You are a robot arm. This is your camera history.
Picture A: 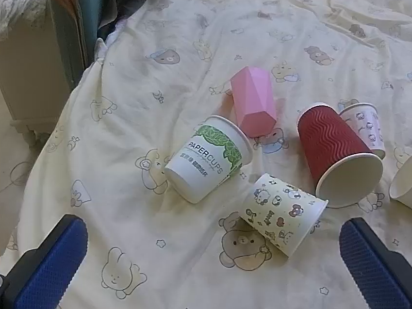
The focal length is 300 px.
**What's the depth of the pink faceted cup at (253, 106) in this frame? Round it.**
About 40 centimetres.

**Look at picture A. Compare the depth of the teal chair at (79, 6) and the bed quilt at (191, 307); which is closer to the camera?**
The bed quilt.

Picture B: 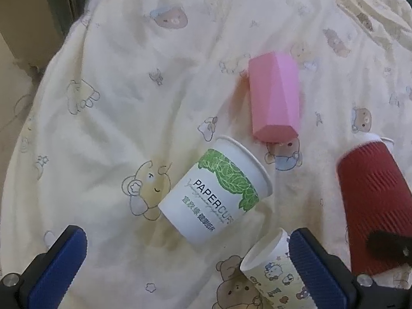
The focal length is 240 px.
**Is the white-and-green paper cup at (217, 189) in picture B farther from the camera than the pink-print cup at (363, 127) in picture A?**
No.

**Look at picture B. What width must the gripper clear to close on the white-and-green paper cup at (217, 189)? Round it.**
About 6 centimetres.

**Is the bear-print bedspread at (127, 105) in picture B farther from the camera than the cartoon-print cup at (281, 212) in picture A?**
No.

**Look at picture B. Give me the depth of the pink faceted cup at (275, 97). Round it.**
About 24 centimetres.

